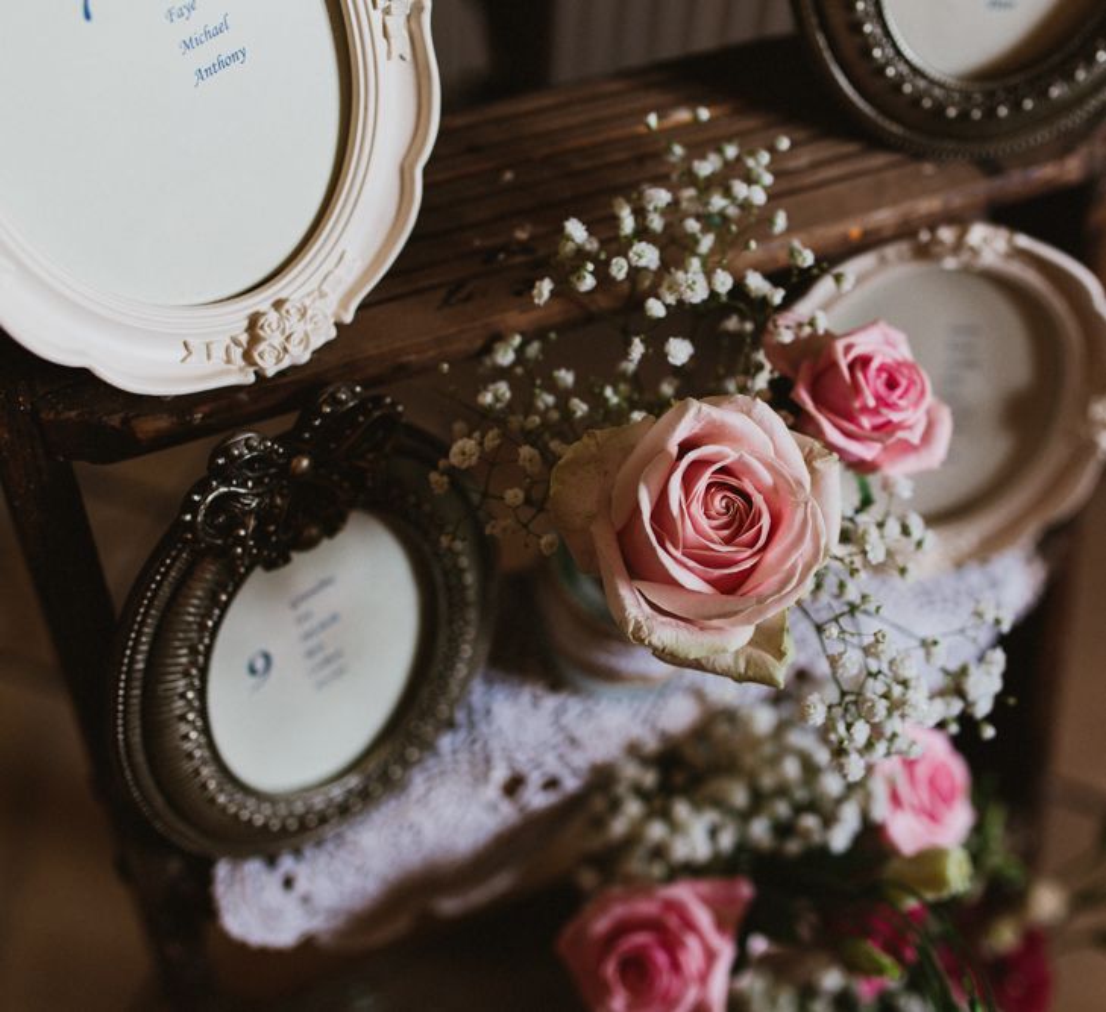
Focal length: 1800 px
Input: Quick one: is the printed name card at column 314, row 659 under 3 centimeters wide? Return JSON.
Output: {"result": false}
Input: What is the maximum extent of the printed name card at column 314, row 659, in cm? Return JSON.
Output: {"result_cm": 9.2}
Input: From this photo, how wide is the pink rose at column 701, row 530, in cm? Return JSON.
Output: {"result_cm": 7.0}
